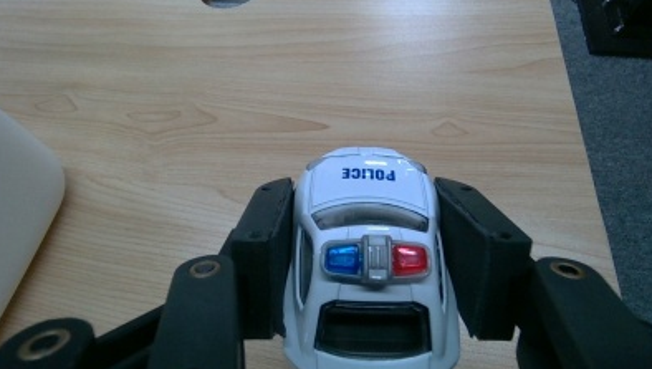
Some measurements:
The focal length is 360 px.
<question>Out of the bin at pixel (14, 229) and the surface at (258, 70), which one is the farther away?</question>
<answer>Farther: the surface at (258, 70)</answer>
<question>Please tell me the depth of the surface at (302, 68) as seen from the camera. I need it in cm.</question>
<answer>Looks like 24.8cm.</answer>
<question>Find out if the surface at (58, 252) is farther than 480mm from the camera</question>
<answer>no</answer>
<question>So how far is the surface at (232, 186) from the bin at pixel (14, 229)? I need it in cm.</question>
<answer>Roughly 10.4cm.</answer>
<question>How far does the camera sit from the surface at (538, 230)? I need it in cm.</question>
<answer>Roughly 18.4cm from the viewpoint.</answer>
